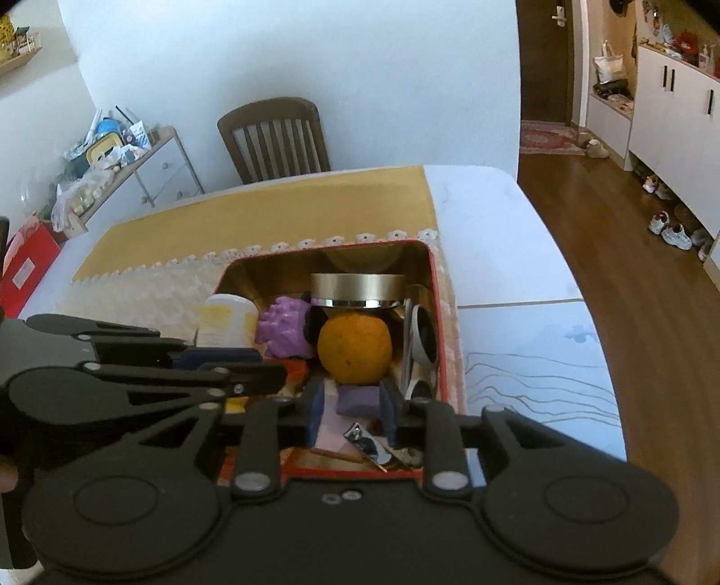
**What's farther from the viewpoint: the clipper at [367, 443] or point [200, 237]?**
Point [200, 237].

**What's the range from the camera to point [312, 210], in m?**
0.435 m.

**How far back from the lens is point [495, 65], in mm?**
821 mm.

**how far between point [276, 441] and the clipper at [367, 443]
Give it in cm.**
13.8 cm.

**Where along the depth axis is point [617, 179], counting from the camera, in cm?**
160.6 cm.

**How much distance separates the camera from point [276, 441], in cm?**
7.2 cm.

